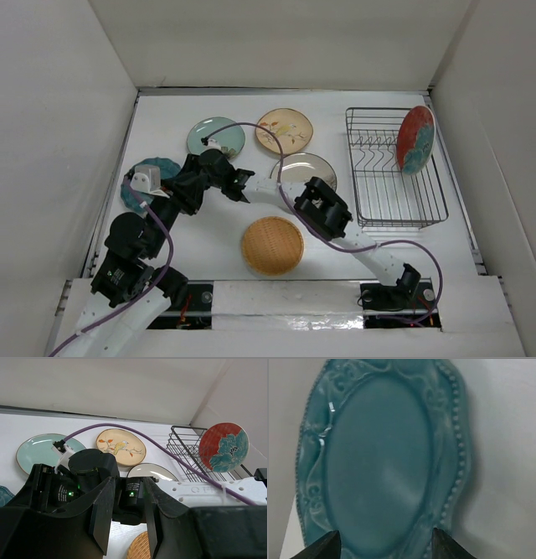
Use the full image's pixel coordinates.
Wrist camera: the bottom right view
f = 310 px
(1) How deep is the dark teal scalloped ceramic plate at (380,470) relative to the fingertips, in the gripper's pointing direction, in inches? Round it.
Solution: 3
